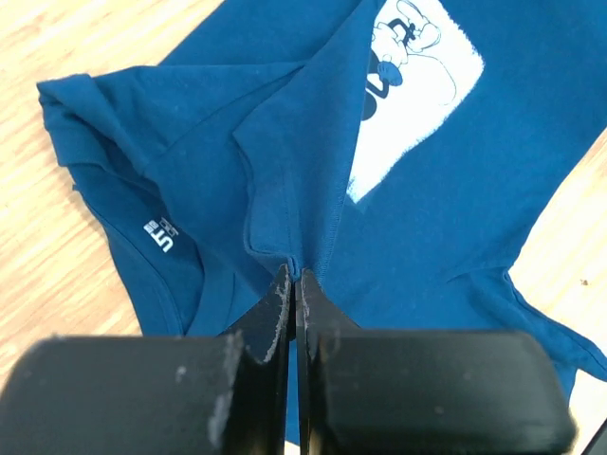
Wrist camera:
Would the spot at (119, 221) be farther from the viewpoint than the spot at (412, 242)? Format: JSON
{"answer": false}
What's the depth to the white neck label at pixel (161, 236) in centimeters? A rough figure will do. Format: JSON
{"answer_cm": 25}
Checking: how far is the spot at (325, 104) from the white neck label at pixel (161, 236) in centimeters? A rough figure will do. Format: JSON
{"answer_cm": 14}
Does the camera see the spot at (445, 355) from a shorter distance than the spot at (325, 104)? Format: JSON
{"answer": true}
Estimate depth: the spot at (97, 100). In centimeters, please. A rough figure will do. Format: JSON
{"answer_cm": 24}
